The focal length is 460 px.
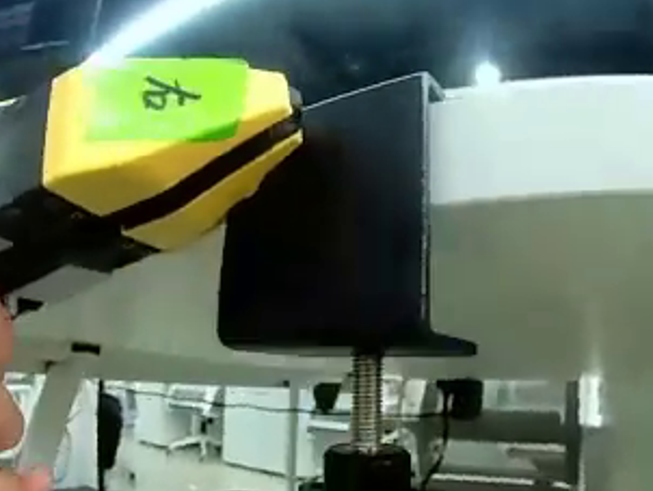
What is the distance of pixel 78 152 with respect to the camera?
7.2 cm

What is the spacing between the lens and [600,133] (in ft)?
0.23

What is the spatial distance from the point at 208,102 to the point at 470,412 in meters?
0.60

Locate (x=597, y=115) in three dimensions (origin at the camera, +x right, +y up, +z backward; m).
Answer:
(0.048, 0.026, -0.071)

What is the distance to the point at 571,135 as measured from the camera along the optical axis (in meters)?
0.07

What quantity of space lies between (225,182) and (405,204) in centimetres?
3.8

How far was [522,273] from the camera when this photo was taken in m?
0.11

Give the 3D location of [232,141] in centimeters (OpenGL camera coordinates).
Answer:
(-1.8, 2.0, -8.6)

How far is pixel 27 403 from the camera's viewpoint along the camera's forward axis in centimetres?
116.8

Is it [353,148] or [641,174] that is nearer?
[641,174]

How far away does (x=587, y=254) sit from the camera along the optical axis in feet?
0.30

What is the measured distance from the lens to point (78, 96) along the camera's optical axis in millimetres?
75

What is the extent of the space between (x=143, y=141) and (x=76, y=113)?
0.02 meters

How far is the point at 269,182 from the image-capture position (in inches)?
3.88

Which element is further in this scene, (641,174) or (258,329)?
(258,329)

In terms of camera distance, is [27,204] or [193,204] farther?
[193,204]

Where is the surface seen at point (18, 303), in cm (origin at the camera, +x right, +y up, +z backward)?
(-9.6, -1.3, -11.7)

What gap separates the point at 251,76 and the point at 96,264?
0.209 feet

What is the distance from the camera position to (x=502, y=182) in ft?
0.25

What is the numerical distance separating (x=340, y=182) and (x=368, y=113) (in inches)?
0.61

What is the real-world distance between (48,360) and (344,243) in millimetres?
646
